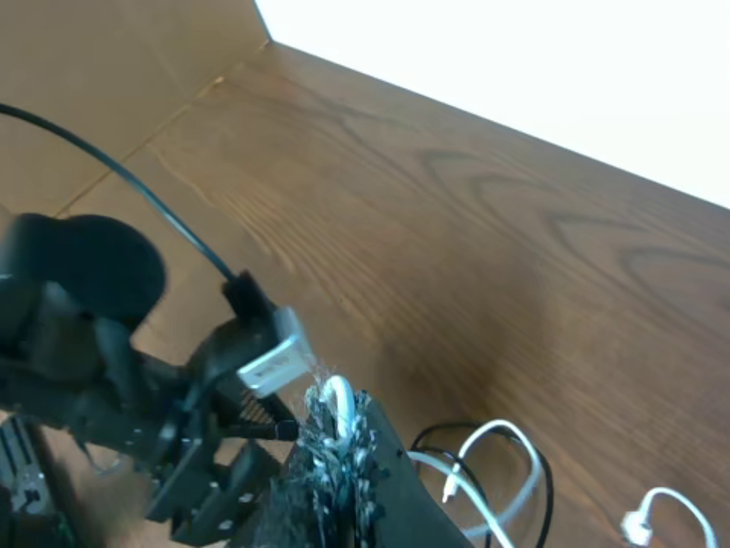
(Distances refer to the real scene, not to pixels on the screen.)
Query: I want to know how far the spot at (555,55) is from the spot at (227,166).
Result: 53.5 cm
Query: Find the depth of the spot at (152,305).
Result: 22.5 cm
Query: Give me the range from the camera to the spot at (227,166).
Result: 84.3 cm
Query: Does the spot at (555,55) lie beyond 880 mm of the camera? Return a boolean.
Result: false
